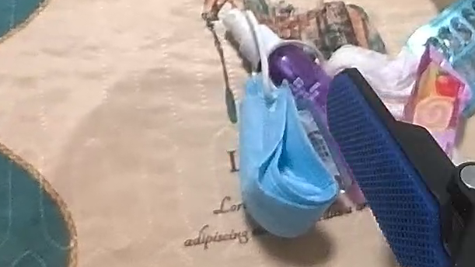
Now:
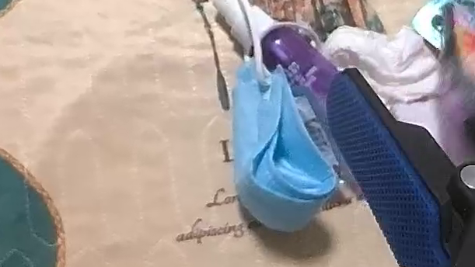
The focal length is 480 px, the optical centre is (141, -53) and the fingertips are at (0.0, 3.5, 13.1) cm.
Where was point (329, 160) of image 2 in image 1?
[330, 169]
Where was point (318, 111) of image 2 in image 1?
[320, 123]
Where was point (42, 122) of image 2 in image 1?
[58, 130]
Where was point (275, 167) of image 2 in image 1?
[279, 175]
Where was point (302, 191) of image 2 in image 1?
[305, 198]
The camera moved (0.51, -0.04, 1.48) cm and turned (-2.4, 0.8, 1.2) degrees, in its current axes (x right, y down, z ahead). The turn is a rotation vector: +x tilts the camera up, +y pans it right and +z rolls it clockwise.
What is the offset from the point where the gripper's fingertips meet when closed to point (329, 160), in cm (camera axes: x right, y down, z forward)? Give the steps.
Match in image 1: (330, 169)
Lens distortion: too large to triangulate
Depth by eye ≈ 20.9 cm
Right of the camera ≈ 9.4 cm
Down from the camera ≈ 10.6 cm
Offset = (right, down, depth) − fingertips = (9.4, 10.6, 20.9) − (0.0, 3.5, 13.1) = (9.4, 7.1, 7.8) cm
Between the fingers? no
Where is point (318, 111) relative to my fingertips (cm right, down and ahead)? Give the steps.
Match in image 1: (320, 123)
Lens distortion: too large to triangulate
Depth by eye ≈ 21.6 cm
Right of the camera ≈ 8.8 cm
Down from the camera ≈ 8.1 cm
Offset = (right, down, depth) − fingertips = (8.8, 8.1, 21.6) − (0.0, 3.5, 13.1) = (8.8, 4.6, 8.5) cm
Between the fingers? no
